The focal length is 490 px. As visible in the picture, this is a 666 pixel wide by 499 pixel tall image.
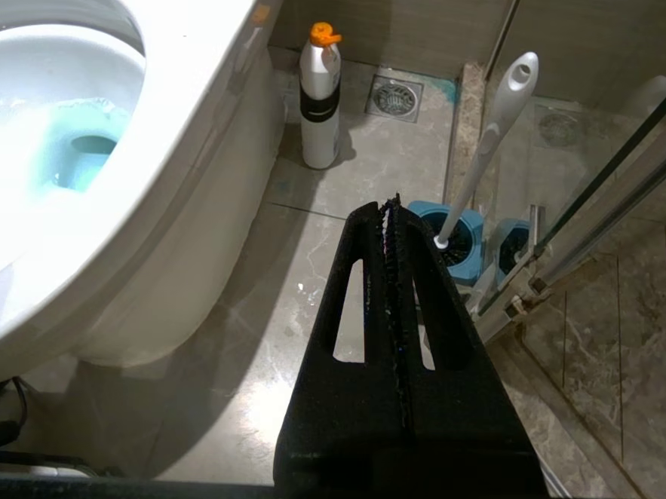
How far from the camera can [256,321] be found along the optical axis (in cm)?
72.7

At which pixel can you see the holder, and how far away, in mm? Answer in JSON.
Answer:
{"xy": [452, 238], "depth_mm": 606}

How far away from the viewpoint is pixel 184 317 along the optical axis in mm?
665

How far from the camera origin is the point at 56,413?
665mm

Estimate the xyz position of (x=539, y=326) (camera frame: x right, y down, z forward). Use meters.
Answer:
(0.304, 0.113, 0.715)

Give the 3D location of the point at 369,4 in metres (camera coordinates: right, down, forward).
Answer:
(0.063, -0.422, 0.834)

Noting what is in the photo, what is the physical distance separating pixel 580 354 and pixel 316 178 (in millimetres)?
493

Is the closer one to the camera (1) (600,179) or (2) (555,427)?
(1) (600,179)

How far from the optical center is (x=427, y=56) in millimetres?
906

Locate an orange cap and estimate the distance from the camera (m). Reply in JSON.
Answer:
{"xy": [322, 34], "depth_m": 0.623}

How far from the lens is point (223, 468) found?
635mm

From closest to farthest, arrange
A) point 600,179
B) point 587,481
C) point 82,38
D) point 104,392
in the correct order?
point 600,179 → point 82,38 → point 587,481 → point 104,392

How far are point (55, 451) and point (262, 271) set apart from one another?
0.366 metres

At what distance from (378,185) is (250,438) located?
0.448 meters

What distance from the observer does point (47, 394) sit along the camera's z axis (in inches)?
26.65

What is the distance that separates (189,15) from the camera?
43.5cm

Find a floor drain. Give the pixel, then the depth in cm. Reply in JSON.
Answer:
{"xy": [395, 98], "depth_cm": 92.5}

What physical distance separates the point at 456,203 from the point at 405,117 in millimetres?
429

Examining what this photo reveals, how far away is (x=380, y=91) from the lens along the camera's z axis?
0.930 m

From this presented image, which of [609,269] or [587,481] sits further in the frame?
[609,269]
